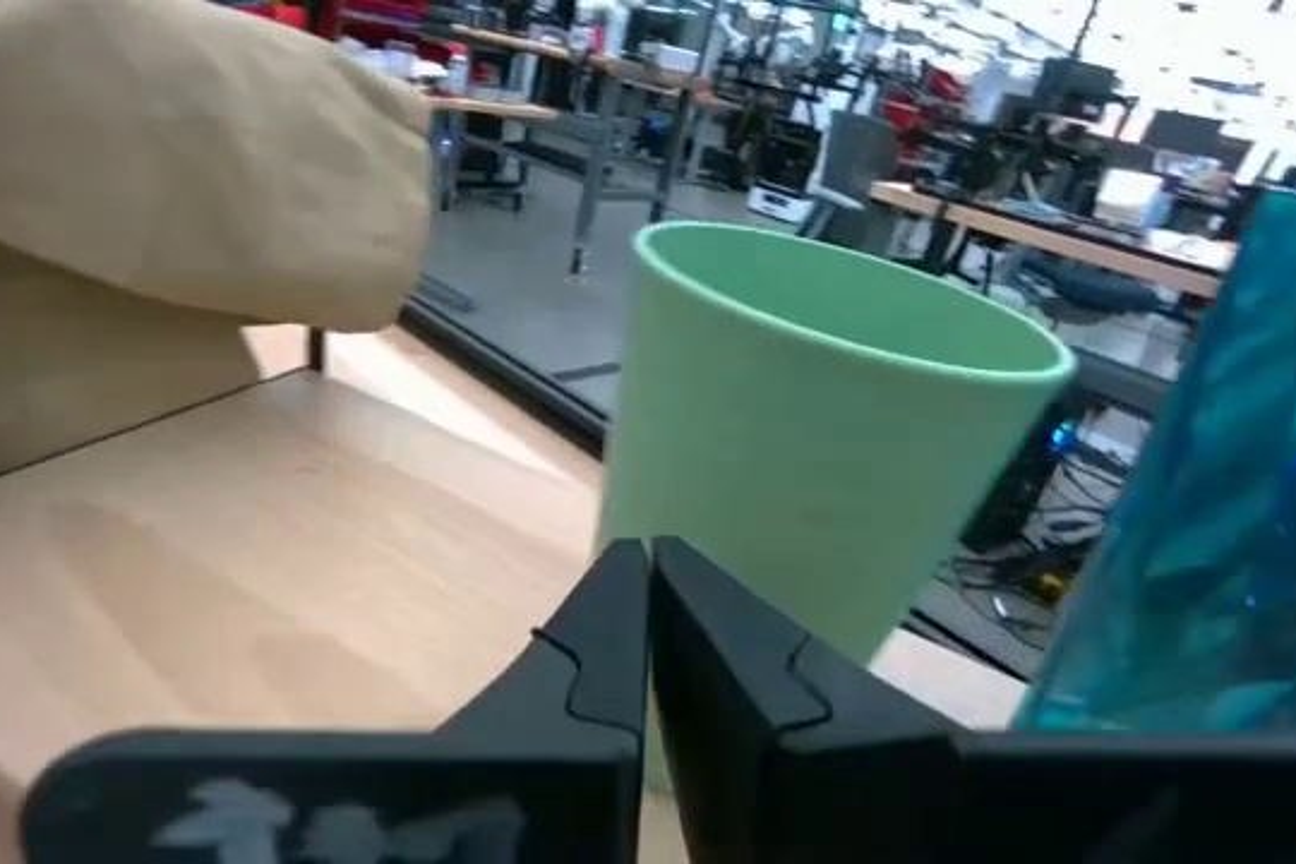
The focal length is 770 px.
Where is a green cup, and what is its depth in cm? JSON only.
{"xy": [838, 385], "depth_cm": 12.6}
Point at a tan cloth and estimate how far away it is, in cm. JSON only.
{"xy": [114, 154], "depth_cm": 19.9}
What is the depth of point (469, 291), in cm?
309.6
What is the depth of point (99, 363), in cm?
25.6
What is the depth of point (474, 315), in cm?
289.5
